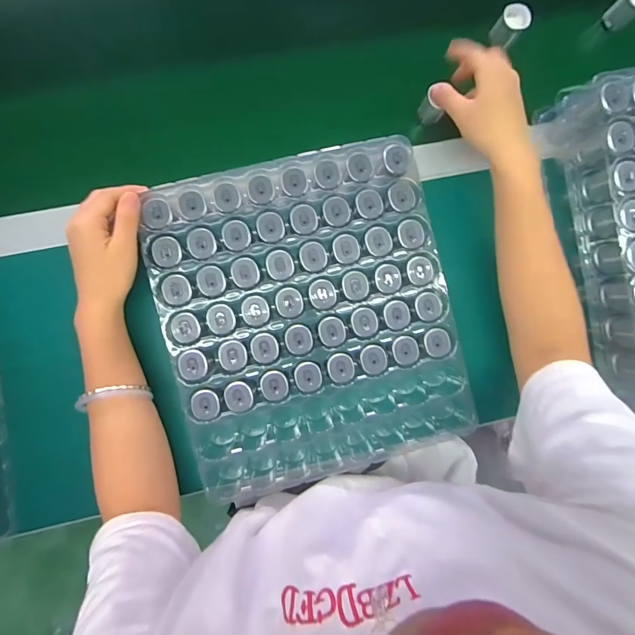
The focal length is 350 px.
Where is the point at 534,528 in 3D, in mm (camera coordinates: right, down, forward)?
(144, 140, 234)

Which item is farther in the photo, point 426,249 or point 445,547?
point 426,249

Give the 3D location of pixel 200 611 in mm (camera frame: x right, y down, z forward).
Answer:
(-76, 190, 228)

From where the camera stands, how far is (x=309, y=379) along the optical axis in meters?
0.365

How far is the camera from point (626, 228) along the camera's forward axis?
0.351 meters

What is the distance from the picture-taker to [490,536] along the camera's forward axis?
247 millimetres

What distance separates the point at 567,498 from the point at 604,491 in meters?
0.023

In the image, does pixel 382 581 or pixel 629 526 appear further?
pixel 382 581

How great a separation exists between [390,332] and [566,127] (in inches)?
12.01

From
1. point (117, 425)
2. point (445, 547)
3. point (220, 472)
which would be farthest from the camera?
point (220, 472)

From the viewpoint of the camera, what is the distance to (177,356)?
353 mm

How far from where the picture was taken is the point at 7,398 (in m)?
0.397

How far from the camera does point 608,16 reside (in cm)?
43.9

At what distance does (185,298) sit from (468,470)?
0.476 meters

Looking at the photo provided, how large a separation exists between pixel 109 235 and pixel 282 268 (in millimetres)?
168

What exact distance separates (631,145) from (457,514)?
15.60 inches

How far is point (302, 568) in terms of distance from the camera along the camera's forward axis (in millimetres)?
260

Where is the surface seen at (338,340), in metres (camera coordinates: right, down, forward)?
(0.021, 0.024, 0.366)

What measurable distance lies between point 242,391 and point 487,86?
384 mm

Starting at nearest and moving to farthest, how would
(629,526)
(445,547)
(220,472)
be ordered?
(629,526), (445,547), (220,472)

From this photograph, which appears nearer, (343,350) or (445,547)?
(445,547)

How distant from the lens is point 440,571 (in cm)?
24.0

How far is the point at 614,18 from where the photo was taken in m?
0.435
